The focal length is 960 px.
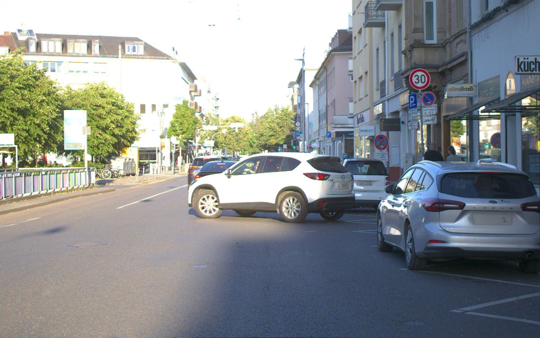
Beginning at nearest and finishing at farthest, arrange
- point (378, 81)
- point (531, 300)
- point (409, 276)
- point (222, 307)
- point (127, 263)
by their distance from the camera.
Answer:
point (222, 307)
point (531, 300)
point (409, 276)
point (127, 263)
point (378, 81)

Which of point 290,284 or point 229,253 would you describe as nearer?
point 290,284

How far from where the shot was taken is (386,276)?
12266 mm

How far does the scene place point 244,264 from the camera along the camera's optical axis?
1352 centimetres

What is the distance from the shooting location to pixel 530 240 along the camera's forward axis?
11.9 meters

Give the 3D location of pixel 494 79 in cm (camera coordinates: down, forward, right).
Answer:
(-246, 2766, 649)

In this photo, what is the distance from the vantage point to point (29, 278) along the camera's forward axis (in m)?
11.7

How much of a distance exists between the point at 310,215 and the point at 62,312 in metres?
13.6

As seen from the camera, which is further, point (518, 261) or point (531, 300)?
point (518, 261)

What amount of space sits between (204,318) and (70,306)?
5.09 feet

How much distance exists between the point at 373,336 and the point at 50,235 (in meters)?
12.2

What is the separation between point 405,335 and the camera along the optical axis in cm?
817

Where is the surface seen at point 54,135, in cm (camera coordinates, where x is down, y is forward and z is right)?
(-189, 6086, -1348)

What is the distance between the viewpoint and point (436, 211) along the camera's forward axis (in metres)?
12.2

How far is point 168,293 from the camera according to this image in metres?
10.7

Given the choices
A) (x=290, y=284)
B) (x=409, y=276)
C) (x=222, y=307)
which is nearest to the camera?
(x=222, y=307)

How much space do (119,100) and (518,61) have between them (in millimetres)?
53207

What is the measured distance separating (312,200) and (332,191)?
503mm

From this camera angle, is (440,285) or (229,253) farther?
(229,253)

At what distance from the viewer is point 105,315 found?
8.99 meters

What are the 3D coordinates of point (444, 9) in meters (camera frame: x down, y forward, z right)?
(-5.48, 34.04, 6.21)

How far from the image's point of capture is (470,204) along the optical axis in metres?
11.9

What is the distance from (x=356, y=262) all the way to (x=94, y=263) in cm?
374
